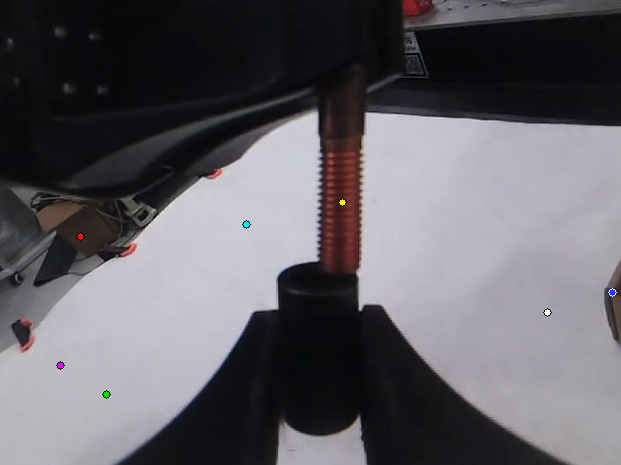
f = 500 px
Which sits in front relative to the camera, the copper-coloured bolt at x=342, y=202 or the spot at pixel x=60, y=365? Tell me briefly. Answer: The copper-coloured bolt at x=342, y=202.
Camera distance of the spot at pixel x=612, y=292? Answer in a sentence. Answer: It's roughly 28.7 cm from the lens.
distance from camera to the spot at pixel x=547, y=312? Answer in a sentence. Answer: I'd say 34.8 cm.
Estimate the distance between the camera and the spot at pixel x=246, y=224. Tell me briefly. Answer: Maybe 60.3 cm.
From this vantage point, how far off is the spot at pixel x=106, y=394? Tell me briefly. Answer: About 48.3 cm from the camera.
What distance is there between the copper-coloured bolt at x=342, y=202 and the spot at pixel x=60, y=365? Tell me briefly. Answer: Roughly 54.3 cm in a straight line.
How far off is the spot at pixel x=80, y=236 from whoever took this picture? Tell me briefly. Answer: Around 234.2 cm.
